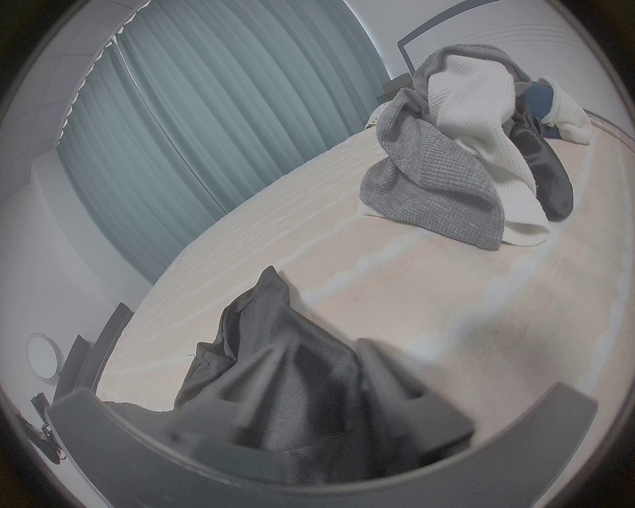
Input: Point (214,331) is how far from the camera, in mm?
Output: 173 millimetres.
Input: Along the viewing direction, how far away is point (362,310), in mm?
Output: 110 millimetres.
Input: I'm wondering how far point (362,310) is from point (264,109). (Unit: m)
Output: 1.473 metres.
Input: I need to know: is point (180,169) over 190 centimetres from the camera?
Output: Nope.
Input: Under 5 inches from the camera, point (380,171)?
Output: Nope.
